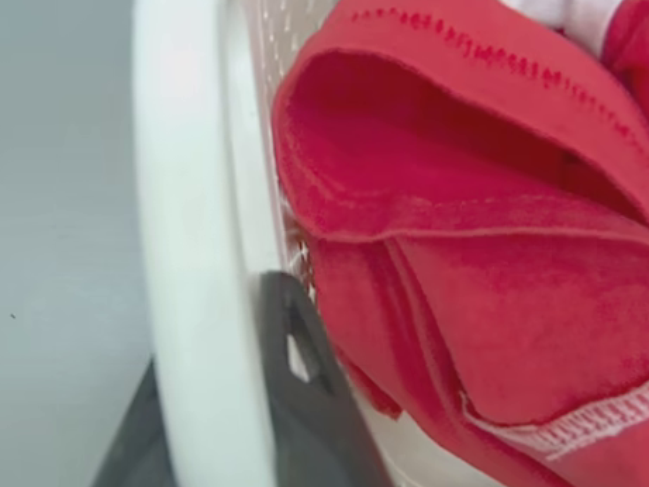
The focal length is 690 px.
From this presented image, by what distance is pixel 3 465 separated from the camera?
0.912 feet

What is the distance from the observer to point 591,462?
0.136 metres

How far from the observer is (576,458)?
0.137 meters

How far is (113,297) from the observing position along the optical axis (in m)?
0.293

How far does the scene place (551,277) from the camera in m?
0.131

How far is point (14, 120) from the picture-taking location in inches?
11.60

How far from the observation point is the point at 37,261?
0.290m
